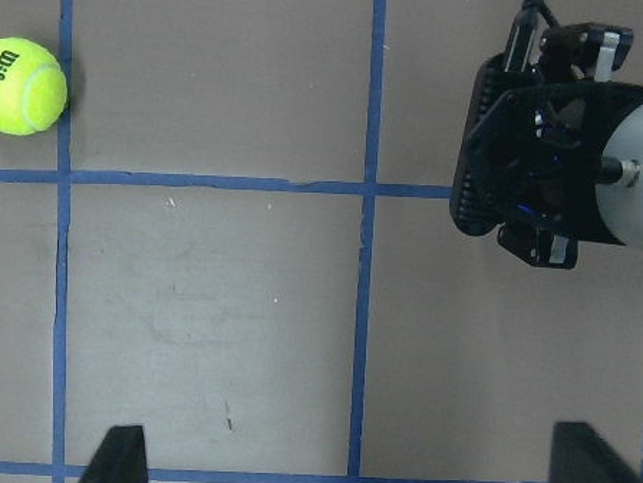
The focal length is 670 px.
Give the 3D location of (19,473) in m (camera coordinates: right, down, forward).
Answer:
(-0.245, 0.188, 0.527)

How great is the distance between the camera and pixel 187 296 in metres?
0.53

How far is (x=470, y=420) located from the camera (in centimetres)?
54.0

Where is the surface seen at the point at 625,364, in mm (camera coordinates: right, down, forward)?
(244, 99, 544)

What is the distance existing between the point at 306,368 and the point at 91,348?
0.17m

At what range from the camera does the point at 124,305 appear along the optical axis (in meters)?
0.53

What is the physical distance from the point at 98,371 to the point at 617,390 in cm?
41.8

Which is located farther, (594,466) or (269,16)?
(269,16)

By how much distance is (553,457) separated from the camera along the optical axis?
14.3 cm

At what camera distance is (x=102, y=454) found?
12.5 cm

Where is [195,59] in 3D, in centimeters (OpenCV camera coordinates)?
(-9.7, -14.0, 52.3)

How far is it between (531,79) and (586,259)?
0.21 metres

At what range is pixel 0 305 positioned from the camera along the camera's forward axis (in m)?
0.52

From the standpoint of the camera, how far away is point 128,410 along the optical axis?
529mm

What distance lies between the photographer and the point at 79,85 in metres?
0.52

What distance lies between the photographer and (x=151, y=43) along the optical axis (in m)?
0.52

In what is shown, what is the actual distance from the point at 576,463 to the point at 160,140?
44.8cm

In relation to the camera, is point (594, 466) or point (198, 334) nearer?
point (594, 466)

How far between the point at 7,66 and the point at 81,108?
7.0 cm

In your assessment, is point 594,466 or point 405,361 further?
point 405,361

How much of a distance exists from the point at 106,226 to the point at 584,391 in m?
0.40
